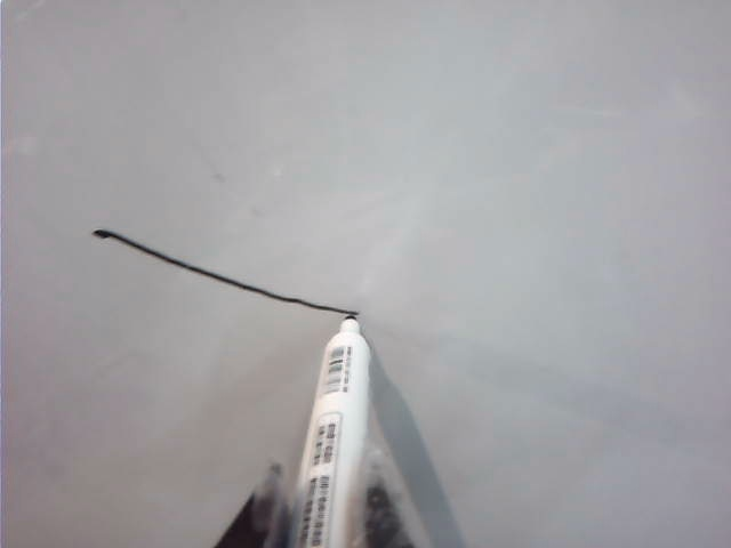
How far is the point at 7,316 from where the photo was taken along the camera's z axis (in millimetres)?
185

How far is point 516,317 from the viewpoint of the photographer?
156 mm
